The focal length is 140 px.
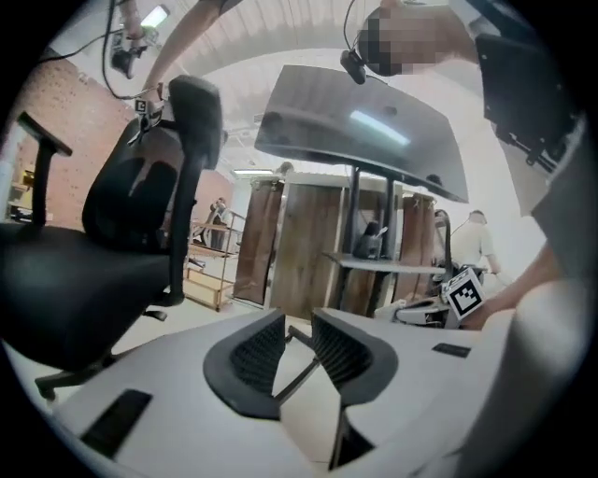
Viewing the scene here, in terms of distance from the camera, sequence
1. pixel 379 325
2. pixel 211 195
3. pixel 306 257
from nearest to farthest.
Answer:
pixel 379 325
pixel 306 257
pixel 211 195

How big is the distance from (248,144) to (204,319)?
3662 millimetres

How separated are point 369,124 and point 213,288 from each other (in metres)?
1.57

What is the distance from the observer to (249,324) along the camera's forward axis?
79 millimetres

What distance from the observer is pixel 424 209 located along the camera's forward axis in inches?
32.03

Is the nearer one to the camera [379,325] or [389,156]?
[379,325]

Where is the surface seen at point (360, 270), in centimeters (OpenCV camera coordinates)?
(37.3, 19.6, 81.9)

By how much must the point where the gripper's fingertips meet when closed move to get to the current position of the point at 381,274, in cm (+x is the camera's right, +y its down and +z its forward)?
(43.4, 13.8, 57.6)

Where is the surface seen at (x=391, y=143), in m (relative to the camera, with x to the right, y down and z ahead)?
(0.479, -0.497, 0.572)

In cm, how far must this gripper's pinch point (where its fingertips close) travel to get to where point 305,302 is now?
89.8

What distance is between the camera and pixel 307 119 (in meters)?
0.56

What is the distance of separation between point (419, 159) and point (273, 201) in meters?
0.98

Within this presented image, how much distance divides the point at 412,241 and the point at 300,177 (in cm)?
90.9

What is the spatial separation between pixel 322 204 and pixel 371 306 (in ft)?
2.32

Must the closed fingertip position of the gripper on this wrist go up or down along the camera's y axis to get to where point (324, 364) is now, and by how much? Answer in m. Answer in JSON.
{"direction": "down", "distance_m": 0.042}

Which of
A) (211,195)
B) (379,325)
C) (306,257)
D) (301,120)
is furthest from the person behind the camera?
(211,195)

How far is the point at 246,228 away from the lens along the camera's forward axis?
105.1cm

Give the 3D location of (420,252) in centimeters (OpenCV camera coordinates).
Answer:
(83.7, 9.8, 80.5)

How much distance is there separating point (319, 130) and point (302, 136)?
0.09 m

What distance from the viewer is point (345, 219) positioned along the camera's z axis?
916mm

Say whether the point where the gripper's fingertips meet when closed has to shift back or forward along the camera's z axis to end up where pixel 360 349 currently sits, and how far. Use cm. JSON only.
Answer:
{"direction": "back", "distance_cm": 5.3}

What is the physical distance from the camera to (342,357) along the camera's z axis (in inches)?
2.70

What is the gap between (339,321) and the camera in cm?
8.3

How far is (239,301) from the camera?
99.9cm

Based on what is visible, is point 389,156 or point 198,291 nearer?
point 389,156

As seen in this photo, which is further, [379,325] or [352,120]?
[352,120]

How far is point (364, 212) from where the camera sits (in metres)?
0.88
